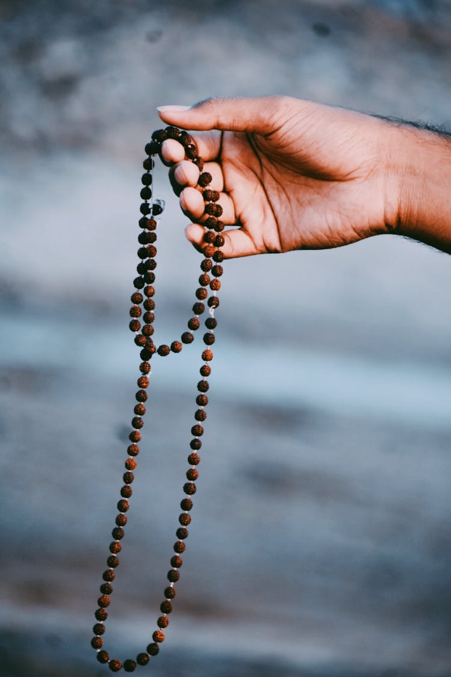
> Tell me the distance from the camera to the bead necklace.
approx. 59.8 centimetres
